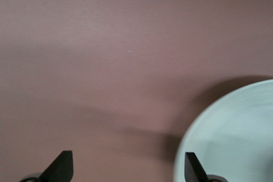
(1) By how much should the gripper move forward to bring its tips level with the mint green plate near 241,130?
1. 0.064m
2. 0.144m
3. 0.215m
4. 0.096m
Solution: 1
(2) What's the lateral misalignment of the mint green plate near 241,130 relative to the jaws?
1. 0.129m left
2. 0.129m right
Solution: 2
